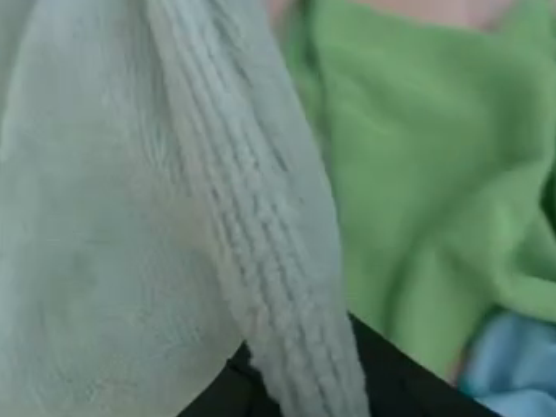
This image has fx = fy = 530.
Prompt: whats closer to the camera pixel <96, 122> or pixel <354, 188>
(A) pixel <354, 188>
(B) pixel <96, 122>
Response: B

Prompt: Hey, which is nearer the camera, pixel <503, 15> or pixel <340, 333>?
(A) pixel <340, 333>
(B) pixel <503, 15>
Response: A

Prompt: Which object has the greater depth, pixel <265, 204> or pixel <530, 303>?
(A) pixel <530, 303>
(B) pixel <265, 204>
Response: A

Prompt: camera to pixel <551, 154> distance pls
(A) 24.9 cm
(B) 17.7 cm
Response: A

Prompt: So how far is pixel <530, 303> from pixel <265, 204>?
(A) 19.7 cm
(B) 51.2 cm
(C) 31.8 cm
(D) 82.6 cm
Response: A

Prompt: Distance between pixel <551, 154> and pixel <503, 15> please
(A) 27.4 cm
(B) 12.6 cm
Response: B

